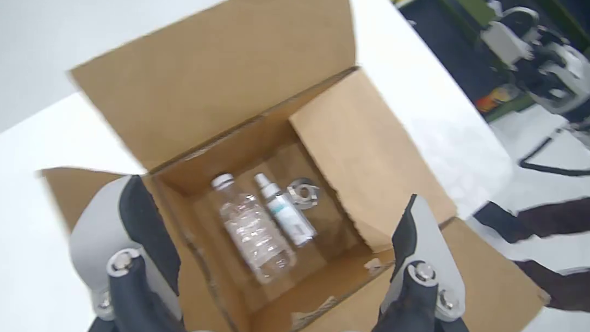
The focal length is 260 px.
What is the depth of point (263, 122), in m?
0.33
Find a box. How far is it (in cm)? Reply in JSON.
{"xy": [256, 83], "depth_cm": 29.3}
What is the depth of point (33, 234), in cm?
41.3
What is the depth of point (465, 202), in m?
0.50
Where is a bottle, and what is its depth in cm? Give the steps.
Position in the image: (256, 236)
Endpoints: (216, 177), (280, 273)
Size in pixels = √((280 - 216)² + (273 - 177)²) = 115 px
Real size ≈ 18.5 cm
Distance from the camera = focal length × real size / size in pixels = 260 × 18.5 / 115 = 41.8 cm
